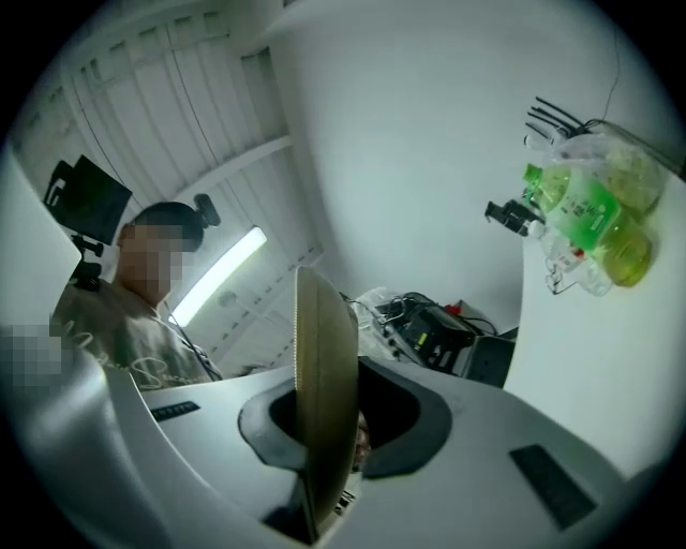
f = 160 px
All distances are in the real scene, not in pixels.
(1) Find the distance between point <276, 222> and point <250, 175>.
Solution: Looks like 63 centimeters.
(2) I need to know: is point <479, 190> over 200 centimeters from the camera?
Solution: No
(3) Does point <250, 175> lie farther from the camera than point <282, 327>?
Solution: No
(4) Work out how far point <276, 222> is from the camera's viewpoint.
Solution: Roughly 183 centimeters.
